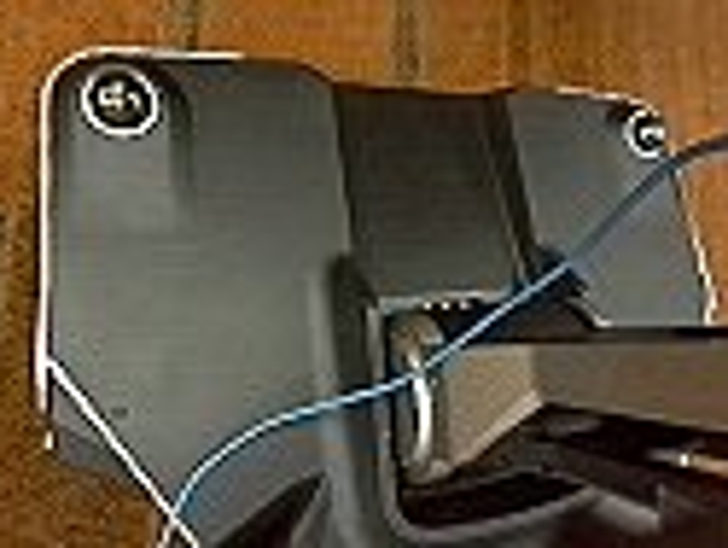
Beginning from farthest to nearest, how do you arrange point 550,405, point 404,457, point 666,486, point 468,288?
point 468,288, point 404,457, point 550,405, point 666,486

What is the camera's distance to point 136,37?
709 mm

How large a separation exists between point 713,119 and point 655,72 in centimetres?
16.8

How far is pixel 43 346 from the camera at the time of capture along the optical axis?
0.385 meters

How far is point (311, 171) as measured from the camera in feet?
1.516

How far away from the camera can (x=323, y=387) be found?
425mm

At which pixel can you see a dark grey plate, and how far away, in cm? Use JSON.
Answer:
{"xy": [212, 294], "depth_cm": 42.7}

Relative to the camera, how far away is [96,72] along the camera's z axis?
41.8cm

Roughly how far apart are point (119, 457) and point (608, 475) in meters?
0.323

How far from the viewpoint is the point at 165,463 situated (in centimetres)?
39.4

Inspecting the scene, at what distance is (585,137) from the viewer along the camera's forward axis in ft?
1.836

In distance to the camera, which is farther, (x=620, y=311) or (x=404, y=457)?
(x=620, y=311)

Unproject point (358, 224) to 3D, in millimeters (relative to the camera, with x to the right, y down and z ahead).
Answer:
(-5, -46, 495)

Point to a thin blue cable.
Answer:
(358, 393)

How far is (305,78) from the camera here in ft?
1.553

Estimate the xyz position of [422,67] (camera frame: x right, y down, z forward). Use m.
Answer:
(0.093, -0.328, 0.832)

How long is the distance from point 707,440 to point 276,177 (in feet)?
1.180

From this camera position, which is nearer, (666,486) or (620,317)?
(666,486)

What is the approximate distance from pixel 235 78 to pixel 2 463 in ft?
1.674
